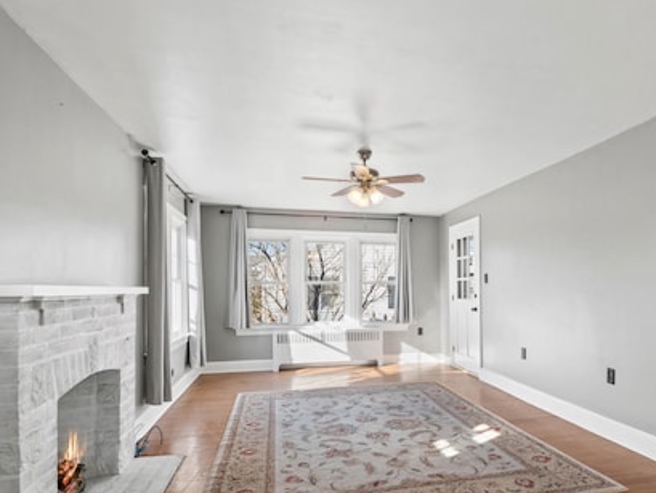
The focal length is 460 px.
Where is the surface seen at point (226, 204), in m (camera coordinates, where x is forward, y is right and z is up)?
(6.87, -1.38, 0.59)

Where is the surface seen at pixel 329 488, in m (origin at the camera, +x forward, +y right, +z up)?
(2.83, 0.03, -1.51)

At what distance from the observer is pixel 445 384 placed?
544cm

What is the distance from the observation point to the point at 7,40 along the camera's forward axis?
236 cm

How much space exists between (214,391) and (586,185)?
15.2 feet

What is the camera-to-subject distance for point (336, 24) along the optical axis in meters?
2.16

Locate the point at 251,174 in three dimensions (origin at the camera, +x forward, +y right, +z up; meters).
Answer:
(5.00, -0.76, 0.75)

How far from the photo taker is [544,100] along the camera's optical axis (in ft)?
9.24

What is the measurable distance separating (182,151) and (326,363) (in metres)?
3.82

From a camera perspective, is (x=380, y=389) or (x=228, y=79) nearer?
(x=228, y=79)

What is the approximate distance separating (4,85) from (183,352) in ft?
13.6

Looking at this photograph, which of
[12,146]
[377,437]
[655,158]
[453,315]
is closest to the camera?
[12,146]

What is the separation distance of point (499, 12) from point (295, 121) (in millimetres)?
1733

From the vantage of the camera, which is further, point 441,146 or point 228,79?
point 441,146

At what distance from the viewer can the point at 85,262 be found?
3.19 meters

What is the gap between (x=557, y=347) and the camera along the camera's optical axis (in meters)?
4.09

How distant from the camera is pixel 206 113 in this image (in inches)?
132

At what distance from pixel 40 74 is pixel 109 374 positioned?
1809 millimetres

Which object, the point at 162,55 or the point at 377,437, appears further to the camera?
the point at 377,437

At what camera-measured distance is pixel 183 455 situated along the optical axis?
355cm

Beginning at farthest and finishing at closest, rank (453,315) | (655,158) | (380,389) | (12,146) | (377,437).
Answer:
(453,315), (380,389), (377,437), (655,158), (12,146)

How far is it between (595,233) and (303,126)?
2564 millimetres

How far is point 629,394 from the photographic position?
3.13 meters
